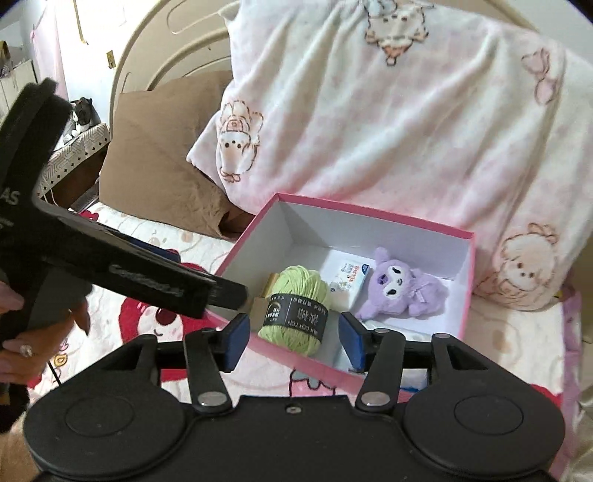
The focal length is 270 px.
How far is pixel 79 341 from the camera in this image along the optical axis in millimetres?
394

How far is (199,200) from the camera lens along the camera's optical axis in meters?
0.49

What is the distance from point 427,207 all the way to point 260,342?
266 mm

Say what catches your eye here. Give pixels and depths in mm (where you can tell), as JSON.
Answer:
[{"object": "green yarn ball", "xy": [297, 290], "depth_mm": 327}, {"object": "black band", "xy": [294, 315]}]

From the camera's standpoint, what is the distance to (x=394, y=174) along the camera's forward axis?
0.33 meters

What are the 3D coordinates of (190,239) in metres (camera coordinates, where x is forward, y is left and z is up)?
(0.528, 0.207, 0.030)

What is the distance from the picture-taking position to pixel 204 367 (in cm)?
6.9

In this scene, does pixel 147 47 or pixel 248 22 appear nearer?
pixel 248 22

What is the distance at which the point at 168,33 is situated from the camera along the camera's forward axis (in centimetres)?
47.4

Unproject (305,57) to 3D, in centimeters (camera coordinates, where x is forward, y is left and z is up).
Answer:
(29.3, -1.5, 25.6)

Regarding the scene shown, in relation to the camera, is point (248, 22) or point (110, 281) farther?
point (248, 22)

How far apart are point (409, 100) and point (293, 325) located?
298 millimetres

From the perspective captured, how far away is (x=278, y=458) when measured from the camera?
0.134ft

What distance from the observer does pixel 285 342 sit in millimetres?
299

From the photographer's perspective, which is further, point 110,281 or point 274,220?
point 274,220

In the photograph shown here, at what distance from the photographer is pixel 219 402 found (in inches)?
2.15

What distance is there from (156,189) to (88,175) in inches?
39.17

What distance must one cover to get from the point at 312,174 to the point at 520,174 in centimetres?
28.5
